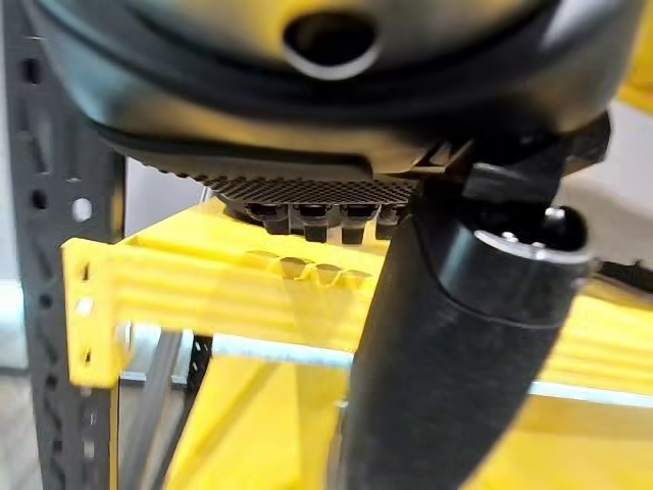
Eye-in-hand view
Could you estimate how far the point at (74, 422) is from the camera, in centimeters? 23.3 centimeters.
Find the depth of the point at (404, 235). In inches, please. 2.8 inches.
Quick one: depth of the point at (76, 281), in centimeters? 18.9 centimeters.
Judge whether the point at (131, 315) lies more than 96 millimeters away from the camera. Yes.
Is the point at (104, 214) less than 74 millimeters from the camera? No.
